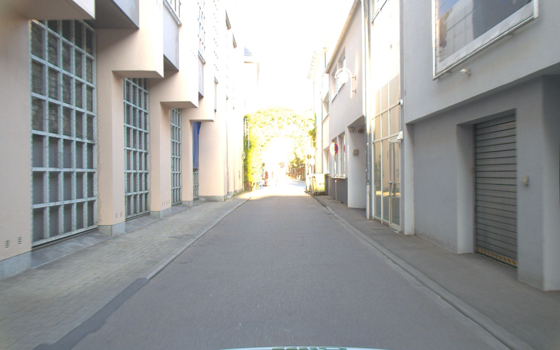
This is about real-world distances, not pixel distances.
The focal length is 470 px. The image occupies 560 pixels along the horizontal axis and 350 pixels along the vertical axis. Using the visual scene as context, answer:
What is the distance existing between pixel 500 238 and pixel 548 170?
2648mm

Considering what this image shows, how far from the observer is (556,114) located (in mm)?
5933

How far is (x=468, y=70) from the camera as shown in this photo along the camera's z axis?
7642mm

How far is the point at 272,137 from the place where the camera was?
41241mm

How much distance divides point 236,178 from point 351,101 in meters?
16.6

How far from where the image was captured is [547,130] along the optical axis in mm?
5951

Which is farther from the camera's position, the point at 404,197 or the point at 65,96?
the point at 404,197

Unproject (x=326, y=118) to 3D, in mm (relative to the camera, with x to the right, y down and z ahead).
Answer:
(2772, -3423, 31421)

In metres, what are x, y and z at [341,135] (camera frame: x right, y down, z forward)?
(2.88, -1.75, 23.66)

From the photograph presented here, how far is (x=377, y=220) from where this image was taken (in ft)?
48.8

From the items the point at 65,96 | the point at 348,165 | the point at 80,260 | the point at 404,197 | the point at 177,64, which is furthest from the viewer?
the point at 348,165

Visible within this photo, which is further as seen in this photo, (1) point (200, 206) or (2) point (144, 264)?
(1) point (200, 206)

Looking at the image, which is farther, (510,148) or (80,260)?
(80,260)

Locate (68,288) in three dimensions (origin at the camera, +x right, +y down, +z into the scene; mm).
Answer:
(-2794, 1431, 6088)

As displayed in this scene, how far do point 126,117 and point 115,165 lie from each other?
228 cm

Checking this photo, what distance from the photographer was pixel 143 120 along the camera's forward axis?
14.5m

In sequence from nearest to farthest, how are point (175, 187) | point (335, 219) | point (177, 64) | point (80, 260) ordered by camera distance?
1. point (80, 260)
2. point (177, 64)
3. point (335, 219)
4. point (175, 187)

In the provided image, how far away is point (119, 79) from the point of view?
11256mm

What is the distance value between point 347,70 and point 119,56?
1207 cm

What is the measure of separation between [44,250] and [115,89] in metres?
4.24

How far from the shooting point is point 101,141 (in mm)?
10736

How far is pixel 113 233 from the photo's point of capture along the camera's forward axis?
423 inches

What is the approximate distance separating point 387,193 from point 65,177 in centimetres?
870
